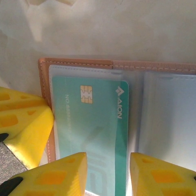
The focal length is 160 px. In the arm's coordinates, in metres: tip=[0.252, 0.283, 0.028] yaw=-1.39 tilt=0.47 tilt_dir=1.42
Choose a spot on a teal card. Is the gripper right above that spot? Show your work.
Teal card: at (95, 126)
Where the gripper would land: (115, 151)
Offset right in the picture ≈ -0.014 m
Offset up in the picture ≈ 0.015 m
Picture right, in the arm's axes = (cos(yaw), sin(yaw)) = (cos(-1.39), sin(-1.39)) = (0.180, -0.984)
Picture up, in the arm's axes = (-sin(yaw), cos(yaw)) = (0.984, 0.180)
Move = offset right × picture right + offset up × picture up = -0.014 × (0.180, -0.984) + 0.015 × (0.984, 0.180) = (0.012, 0.016) m
Target = tip + move = (0.252, 0.283) + (0.012, 0.016) = (0.264, 0.299) m
Distance to move = √(0.012² + 0.016²) = 0.02000 m
Lined up (within 0.02 m)? 0.02000 ≥ 0.02, so no
